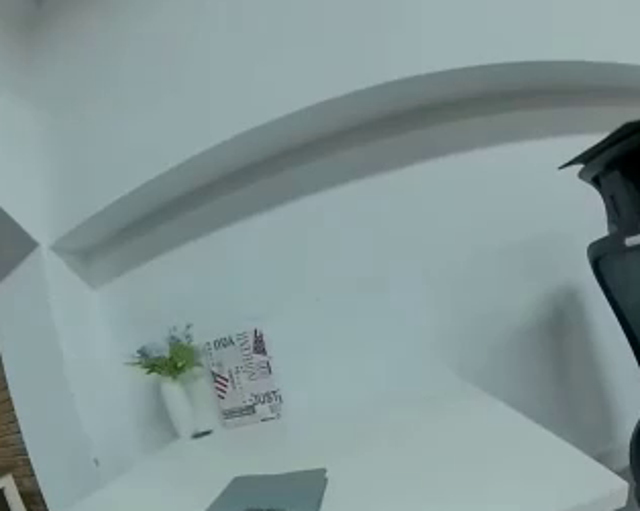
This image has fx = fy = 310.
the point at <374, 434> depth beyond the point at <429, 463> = 147 mm.
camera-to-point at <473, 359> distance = 761 mm.
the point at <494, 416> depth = 439 mm.
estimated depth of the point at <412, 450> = 388 mm.
